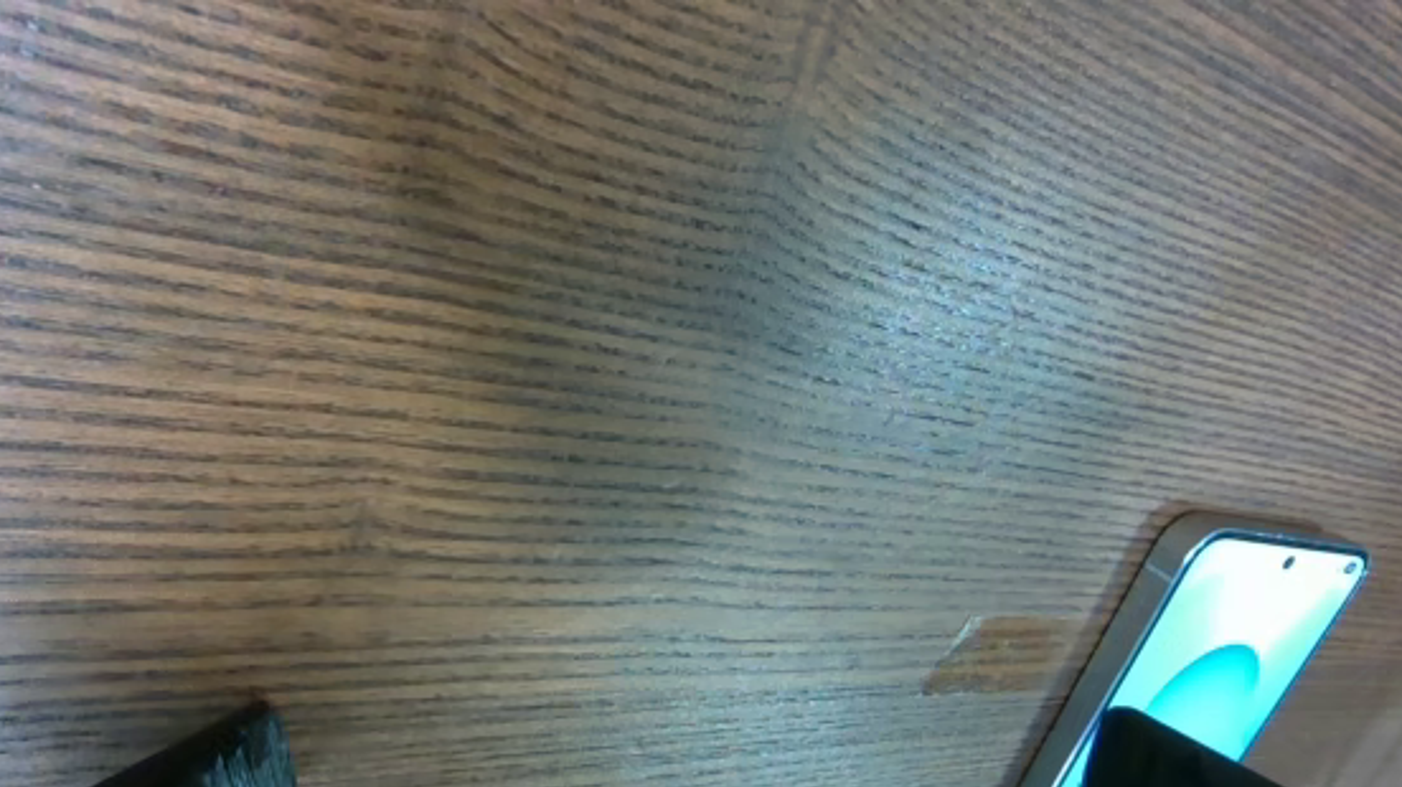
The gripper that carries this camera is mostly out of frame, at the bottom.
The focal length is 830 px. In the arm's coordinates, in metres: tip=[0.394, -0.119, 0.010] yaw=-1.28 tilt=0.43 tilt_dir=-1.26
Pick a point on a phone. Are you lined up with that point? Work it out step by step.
Phone: pixel (1245, 585)
Spot straight below the gripper: (622, 637)
Offset right in the image: about 0.130 m
Offset up in the image: about -0.022 m, ignoring height (the point only appears above the landing spot because of the viewpoint)
Image right, in the arm's axes = (cos(yaw), sin(yaw)) = (cos(-1.28), sin(-1.28)) = (0.287, -0.958)
Image up, in the arm's axes = (-sin(yaw), cos(yaw)) = (0.958, 0.287)
Move = offset right * image right + offset up * image up = 0.130 * (0.287, -0.958) + (-0.022) * (0.958, 0.287) = (0.016, -0.131) m
Target = tip + move = (0.394, -0.119) + (0.016, -0.131) = (0.410, -0.250) m
Length of the move = sqrt(0.016^2 + (-0.131)^2) = 0.132 m
Lined up (within 0.02 m)? 0.132 >= 0.02, so no
